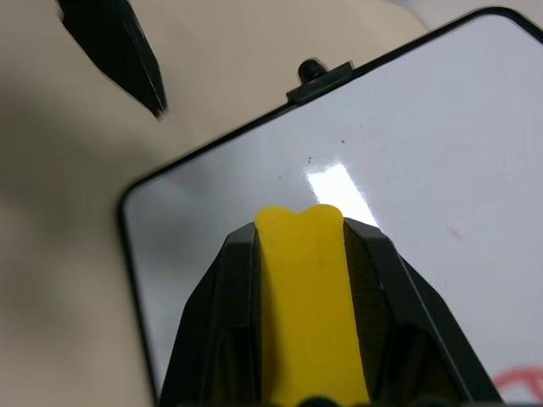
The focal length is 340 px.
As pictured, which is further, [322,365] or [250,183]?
[250,183]

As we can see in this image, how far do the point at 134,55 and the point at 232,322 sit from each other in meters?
0.100

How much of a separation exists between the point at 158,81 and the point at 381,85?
9.0cm

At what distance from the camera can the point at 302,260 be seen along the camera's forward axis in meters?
0.094

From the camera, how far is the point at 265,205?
5.25 inches

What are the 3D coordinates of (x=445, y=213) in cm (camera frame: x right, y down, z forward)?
(6.3, 0.3, 11.9)

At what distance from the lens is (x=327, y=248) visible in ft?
0.314

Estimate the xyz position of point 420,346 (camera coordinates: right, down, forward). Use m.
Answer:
(0.029, 0.027, 0.062)

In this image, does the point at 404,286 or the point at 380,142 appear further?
the point at 380,142

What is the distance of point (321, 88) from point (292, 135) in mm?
23

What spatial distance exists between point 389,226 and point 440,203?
0.020 metres

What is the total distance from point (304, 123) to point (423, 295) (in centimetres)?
9.2

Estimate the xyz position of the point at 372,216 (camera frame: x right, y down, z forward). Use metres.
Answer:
(0.039, 0.005, 0.123)

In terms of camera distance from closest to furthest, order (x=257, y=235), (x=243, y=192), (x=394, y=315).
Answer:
1. (x=394, y=315)
2. (x=257, y=235)
3. (x=243, y=192)

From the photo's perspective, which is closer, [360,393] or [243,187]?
[360,393]

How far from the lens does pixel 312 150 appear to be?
0.137 m

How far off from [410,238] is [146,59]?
113 millimetres

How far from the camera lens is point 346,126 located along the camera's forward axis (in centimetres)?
13.7

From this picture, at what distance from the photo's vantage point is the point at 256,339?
0.064 metres

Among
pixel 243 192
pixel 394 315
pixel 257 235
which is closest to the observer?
pixel 394 315

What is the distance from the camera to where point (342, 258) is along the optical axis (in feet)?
0.311

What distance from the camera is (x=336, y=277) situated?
0.092 meters

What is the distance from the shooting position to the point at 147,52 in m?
0.118
